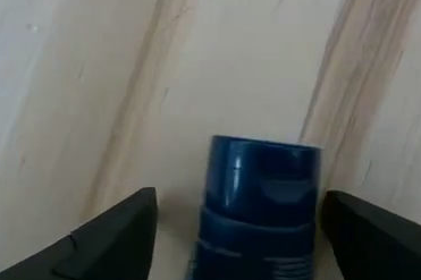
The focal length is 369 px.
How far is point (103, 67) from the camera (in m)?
0.106
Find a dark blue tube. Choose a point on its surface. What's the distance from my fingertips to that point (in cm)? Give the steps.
Where the fingertips would meet: at (243, 204), depth ≈ 11.0 cm
Dark blue tube: at (258, 230), depth ≈ 8.8 cm
Forward = object depth − fingertip depth = 8.8 − 11.0 = -2.2 cm
Right of the fingertips ≈ 0.1 cm
Down from the fingertips ≈ 0.3 cm
Distance = √(forward² + right² + down²) = √((-2.2)² + 0.1² + 0.3²) = 2.2 cm
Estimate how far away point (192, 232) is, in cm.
10.2
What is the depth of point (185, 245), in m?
0.102
